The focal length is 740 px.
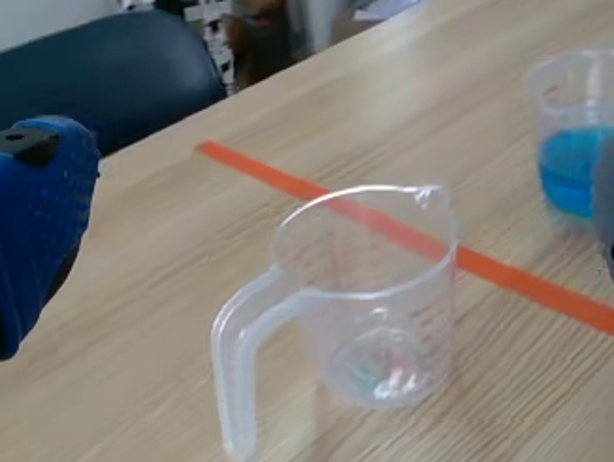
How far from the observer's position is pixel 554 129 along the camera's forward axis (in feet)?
1.502

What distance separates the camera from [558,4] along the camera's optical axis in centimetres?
84.1

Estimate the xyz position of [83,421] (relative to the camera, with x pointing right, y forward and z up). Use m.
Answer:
(-0.123, 0.412, -0.104)

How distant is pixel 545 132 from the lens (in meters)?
0.469

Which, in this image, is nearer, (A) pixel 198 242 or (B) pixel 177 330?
(B) pixel 177 330

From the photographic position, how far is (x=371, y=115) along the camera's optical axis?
2.211 feet

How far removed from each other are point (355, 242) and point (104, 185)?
1.058 ft

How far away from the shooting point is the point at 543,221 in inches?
19.60

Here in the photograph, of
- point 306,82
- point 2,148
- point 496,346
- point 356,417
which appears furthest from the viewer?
point 306,82

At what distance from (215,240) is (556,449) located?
28.0 centimetres

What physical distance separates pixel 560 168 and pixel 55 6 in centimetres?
215.8

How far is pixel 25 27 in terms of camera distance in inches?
86.95

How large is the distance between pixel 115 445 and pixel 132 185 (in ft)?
0.953

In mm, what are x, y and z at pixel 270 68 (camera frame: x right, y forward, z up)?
(-135, 2669, 594)

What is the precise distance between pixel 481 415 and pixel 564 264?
13.0cm

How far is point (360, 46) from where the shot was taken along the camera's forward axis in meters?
0.833

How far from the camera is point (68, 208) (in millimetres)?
112

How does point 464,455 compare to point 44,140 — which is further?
point 464,455

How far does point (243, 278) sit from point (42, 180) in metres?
0.399

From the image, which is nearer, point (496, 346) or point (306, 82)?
point (496, 346)

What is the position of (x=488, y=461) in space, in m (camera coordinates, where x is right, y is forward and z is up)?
(0.083, 0.352, -0.104)

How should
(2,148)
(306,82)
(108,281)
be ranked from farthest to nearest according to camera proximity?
(306,82), (108,281), (2,148)

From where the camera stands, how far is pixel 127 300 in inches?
19.62
